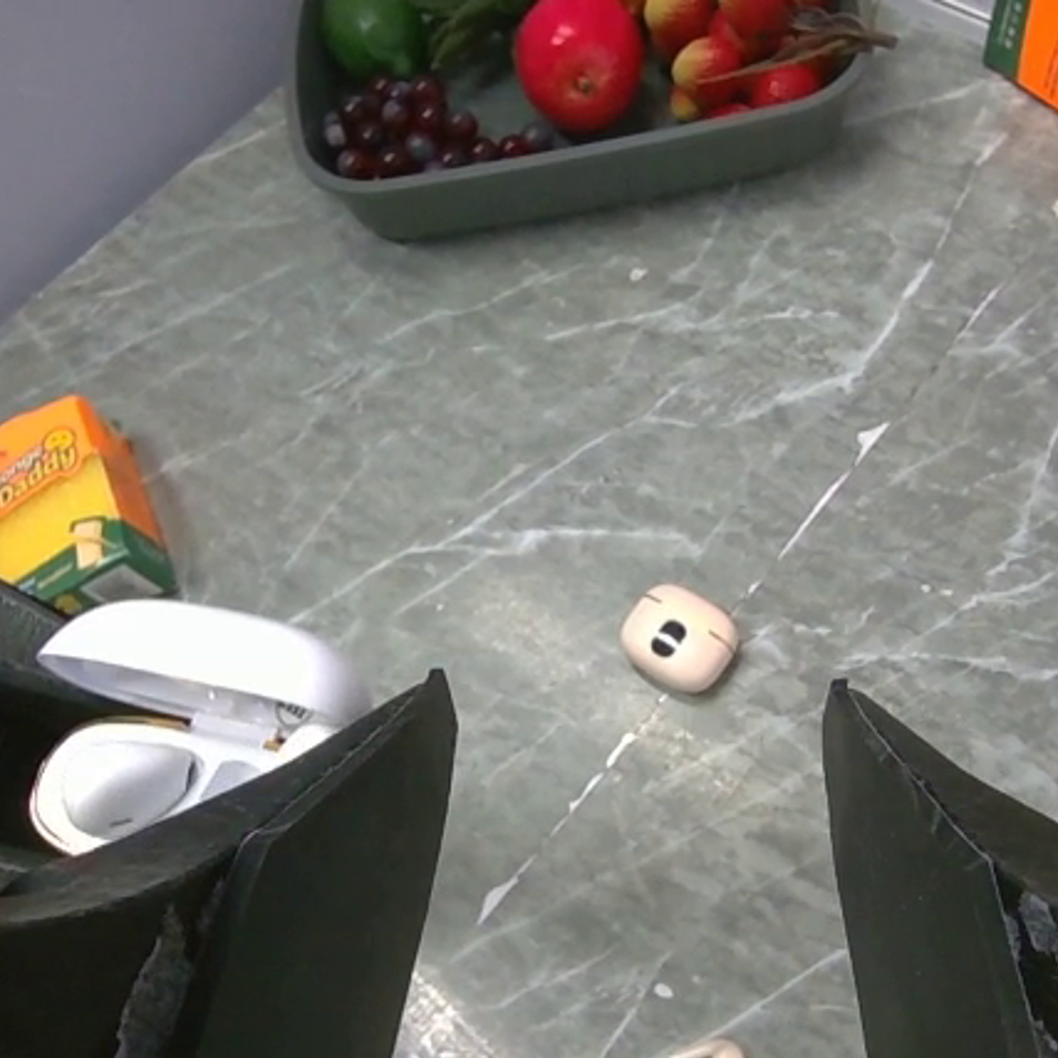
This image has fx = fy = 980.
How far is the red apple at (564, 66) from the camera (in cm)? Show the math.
Actual size ≈ 7.5 cm
Endpoints: (516, 66), (640, 66)
Apparent size = 640 − 516 = 124 px
Depth = focal length × actual size ÷ apparent size = 980 × 7.5 ÷ 124 = 59.3 cm
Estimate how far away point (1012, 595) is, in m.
0.479
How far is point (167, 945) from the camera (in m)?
0.067
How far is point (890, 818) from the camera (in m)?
0.102
